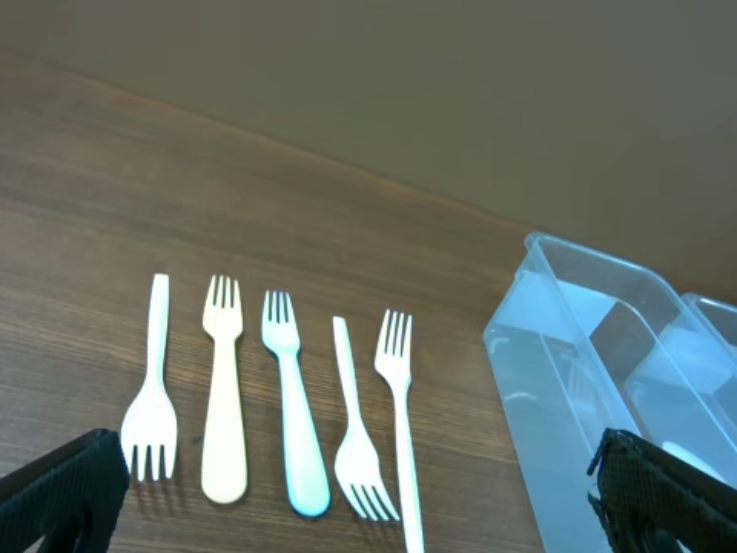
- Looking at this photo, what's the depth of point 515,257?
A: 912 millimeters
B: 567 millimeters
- B
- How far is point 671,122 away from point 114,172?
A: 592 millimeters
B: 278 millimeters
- A
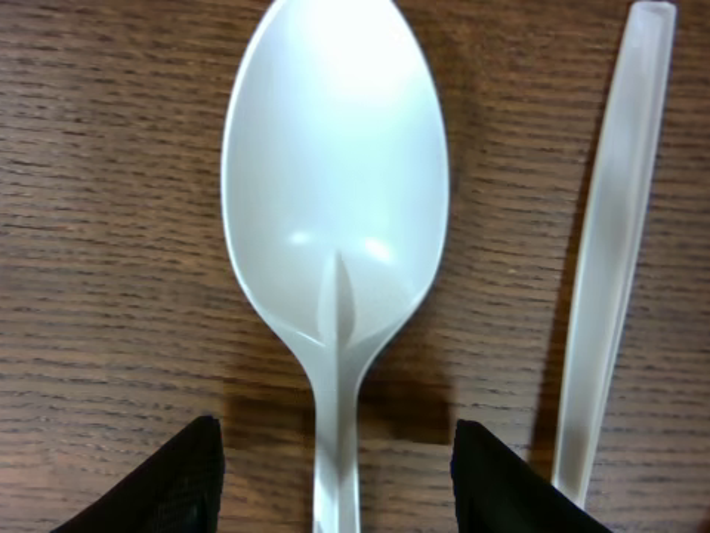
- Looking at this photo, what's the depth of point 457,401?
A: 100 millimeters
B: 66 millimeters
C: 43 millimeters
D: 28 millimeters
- A
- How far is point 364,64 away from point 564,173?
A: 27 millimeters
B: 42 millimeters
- B
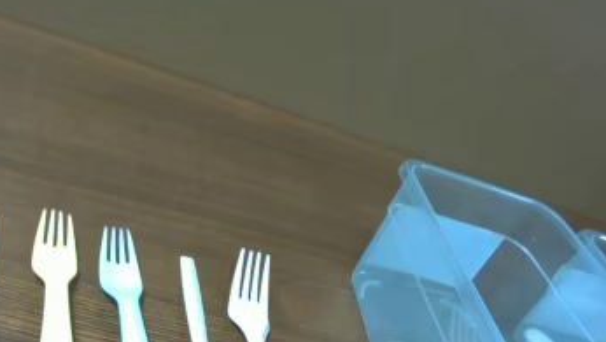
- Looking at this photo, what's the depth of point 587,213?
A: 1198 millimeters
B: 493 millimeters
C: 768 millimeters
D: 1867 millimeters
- C
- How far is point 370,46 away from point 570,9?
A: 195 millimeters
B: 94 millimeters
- A
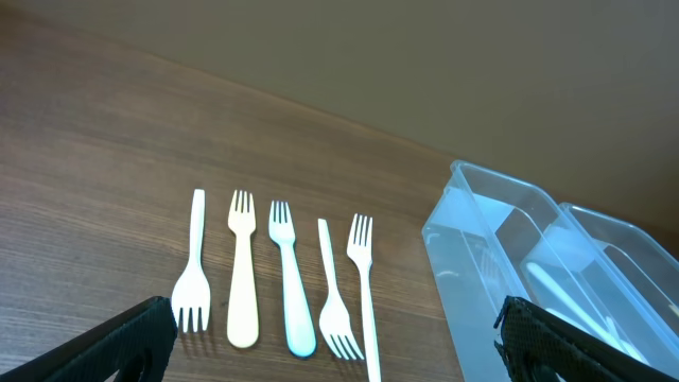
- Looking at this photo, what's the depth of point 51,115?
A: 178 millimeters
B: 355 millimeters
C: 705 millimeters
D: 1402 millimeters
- B
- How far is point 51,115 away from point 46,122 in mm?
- 15 millimeters
